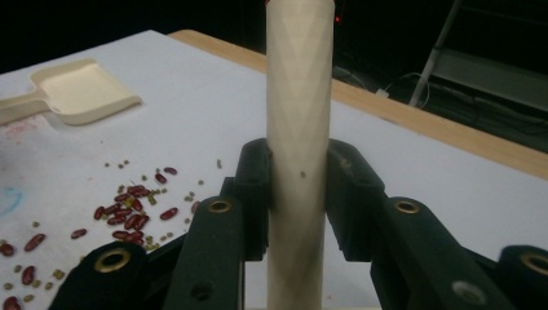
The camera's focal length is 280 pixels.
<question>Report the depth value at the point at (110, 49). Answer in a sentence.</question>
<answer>It's roughly 54.5 centimetres from the lens.</answer>
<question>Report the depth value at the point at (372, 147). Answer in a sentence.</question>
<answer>It's roughly 35.4 centimetres from the lens.</answer>
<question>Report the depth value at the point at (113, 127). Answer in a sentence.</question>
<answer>It's roughly 36.8 centimetres from the lens.</answer>
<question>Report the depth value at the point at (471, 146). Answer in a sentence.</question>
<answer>It's roughly 38.2 centimetres from the lens.</answer>
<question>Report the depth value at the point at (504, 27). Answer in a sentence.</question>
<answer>It's roughly 122.4 centimetres from the lens.</answer>
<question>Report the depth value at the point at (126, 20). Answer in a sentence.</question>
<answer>It's roughly 94.7 centimetres from the lens.</answer>
